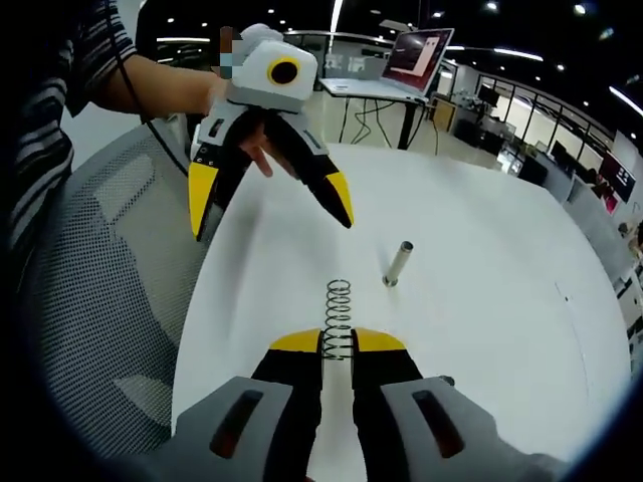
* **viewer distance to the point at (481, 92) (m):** 2.699
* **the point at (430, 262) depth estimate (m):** 0.247
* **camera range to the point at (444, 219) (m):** 0.316
